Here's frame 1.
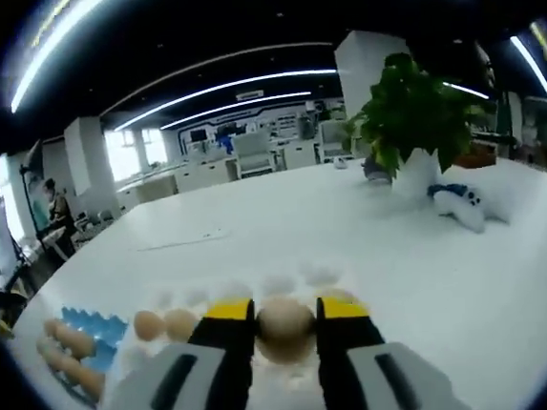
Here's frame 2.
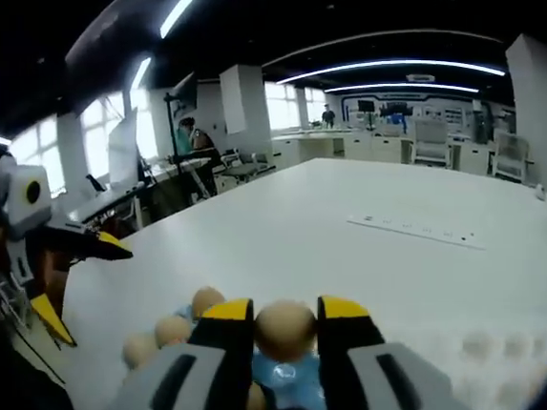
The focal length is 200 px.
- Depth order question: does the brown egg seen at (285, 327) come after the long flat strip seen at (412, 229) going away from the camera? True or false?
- false
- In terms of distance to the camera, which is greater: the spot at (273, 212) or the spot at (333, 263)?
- The farther one is the spot at (273, 212).
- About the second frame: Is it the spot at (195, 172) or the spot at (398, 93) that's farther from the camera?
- The spot at (398, 93), by depth.
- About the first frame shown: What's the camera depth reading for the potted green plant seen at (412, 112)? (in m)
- Roughly 0.30 meters from the viewpoint.
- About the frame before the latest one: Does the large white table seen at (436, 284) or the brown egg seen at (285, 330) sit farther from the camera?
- The large white table is more distant.
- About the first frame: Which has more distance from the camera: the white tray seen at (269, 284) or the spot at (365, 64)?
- That's the spot at (365, 64).
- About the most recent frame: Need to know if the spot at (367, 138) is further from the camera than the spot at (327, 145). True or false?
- false
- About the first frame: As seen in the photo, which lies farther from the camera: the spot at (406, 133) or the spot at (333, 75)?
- I think the spot at (333, 75).
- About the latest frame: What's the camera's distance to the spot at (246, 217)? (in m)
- 0.47 meters from the camera.
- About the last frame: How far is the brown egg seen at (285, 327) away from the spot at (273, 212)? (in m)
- It comes to 0.39 meters.
